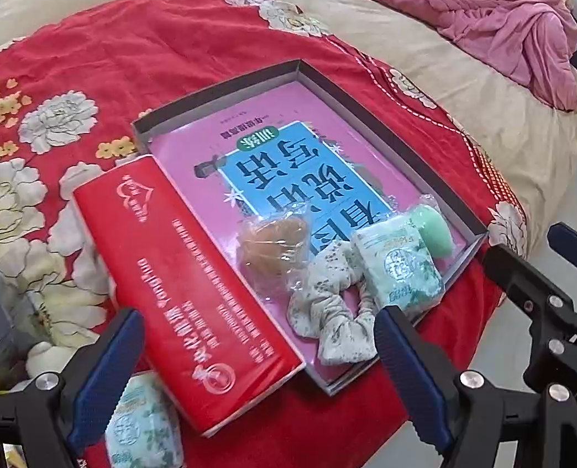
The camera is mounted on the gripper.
Taking depth into account, point (470, 198) and the red tissue box seen at (183, 291) are twelve inches apart.
Taking depth into account, the green egg sponge seen at (431, 228) and the floral scrunchie seen at (335, 313) are five inches apart.
Taking depth into account, point (43, 155) and the shallow grey box seen at (398, 142) are sixteen inches apart.
Taking depth into account, point (79, 297) and the green tissue pack seen at (401, 264) are ten inches apart.
Taking depth into account, point (475, 96) and point (72, 131) are twenty-three inches apart.
Taking depth into account, point (16, 366) and point (258, 420) are eight inches apart.
The distance from the camera to the red tissue box seen at (183, 291) is seven inches.
